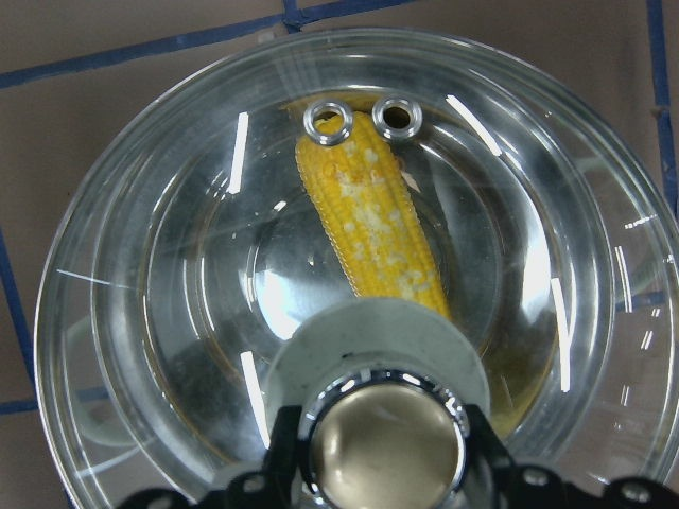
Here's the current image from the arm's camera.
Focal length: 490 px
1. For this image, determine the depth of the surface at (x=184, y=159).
Looks like 19 centimeters.
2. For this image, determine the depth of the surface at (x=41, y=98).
Looks like 35 centimeters.
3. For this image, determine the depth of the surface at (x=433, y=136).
Looks like 21 centimeters.
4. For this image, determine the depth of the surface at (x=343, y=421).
Looks like 12 centimeters.
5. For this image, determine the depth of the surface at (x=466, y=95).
Looks like 18 centimeters.
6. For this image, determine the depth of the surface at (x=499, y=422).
Looks like 25 centimeters.
